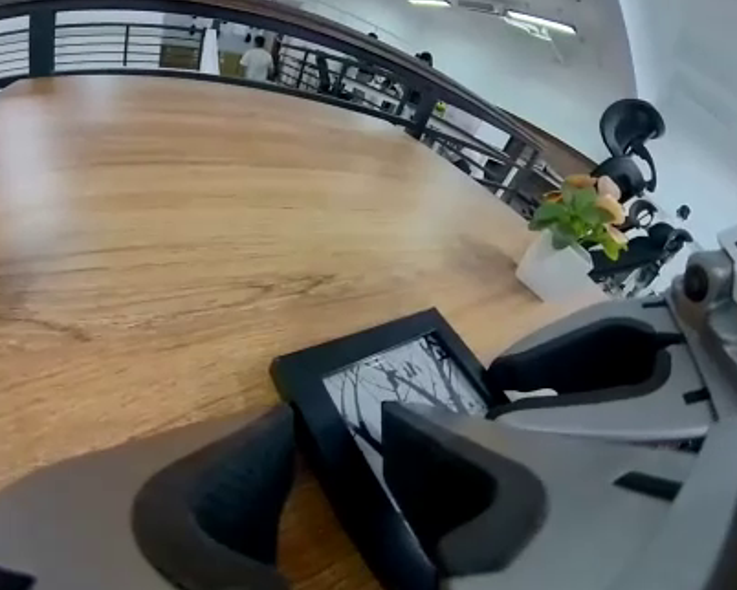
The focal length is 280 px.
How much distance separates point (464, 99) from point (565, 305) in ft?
3.552

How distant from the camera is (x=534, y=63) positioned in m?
3.329

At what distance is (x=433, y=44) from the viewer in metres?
4.111

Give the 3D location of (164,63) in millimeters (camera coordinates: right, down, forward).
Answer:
(-3456, -4001, 3021)

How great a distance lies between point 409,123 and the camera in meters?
0.989

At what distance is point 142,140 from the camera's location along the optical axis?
20.0cm

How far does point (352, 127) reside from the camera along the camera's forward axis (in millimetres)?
535

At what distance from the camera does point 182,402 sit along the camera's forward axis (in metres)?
0.092

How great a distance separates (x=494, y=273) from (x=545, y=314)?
0.073 m

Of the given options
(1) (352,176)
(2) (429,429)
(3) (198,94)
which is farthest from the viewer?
(3) (198,94)

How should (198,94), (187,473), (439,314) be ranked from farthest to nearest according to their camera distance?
(198,94)
(439,314)
(187,473)

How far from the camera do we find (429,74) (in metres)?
0.827

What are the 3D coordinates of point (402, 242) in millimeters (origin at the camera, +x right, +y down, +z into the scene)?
(32, -48, 250)

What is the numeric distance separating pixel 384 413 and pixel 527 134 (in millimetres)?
1914

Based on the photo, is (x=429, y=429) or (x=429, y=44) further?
(x=429, y=44)

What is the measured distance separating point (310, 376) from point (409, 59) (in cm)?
105.6

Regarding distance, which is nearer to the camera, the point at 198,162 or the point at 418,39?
the point at 198,162

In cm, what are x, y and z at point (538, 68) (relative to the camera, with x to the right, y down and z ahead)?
(289.4, -358.4, 333.7)

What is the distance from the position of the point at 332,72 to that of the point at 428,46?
2476mm

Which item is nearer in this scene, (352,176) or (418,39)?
(352,176)

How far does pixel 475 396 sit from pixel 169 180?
266 millimetres

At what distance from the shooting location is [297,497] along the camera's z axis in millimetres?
89

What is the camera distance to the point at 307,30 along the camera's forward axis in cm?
53.5
